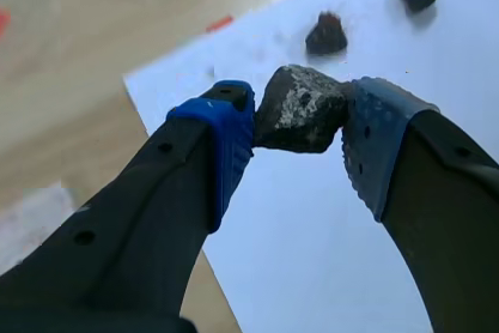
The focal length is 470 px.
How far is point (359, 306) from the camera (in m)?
0.239
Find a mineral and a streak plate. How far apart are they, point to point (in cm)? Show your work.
Mineral: pixel (300, 108), depth ≈ 12.5 cm
Streak plate: pixel (14, 229), depth ≈ 24.6 cm
Offset in the image plane ≈ 15.4 cm
Depth offset = 24.6 - 12.5 = 12.1 cm
Straight-line distance = √(offset in the image plane² + depth offset²) = √(15.4² + 12.1²) = 19.6 cm
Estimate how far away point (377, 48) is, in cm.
29.4
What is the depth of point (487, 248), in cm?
8.5
